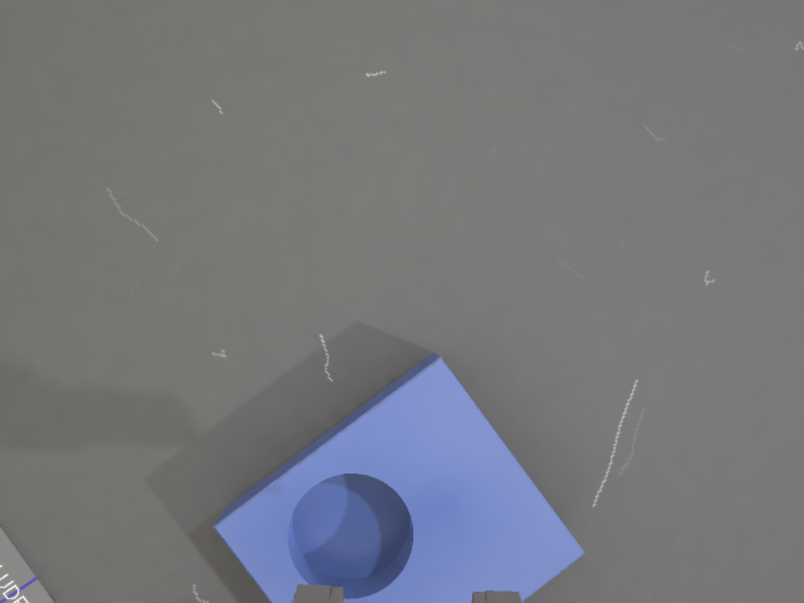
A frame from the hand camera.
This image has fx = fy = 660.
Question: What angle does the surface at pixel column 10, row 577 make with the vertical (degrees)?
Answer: ~90°

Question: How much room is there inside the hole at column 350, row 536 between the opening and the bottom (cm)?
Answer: ~1.2 centimeters

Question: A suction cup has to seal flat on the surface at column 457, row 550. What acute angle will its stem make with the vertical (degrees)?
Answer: ~0°

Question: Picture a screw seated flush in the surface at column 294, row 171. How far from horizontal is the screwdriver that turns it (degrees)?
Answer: ~90°

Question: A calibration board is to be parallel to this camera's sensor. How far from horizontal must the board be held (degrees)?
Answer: ~4°

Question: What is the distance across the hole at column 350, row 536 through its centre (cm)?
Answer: ~3.1 centimeters

